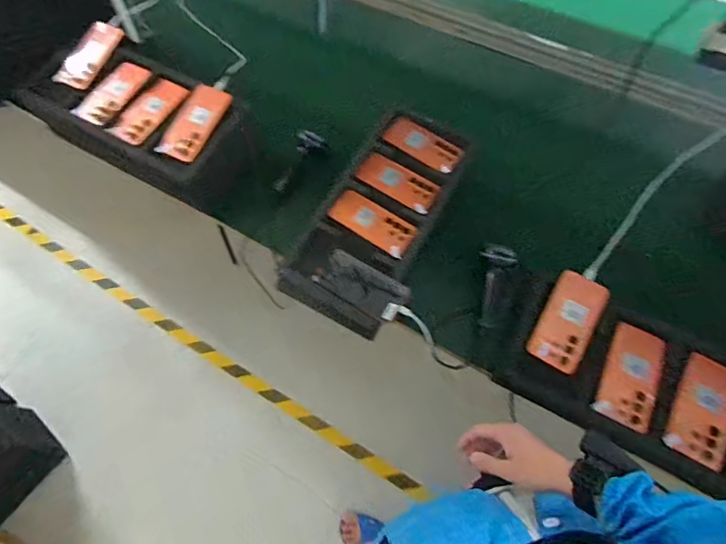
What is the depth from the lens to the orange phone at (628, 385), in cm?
70.2
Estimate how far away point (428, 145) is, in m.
0.982
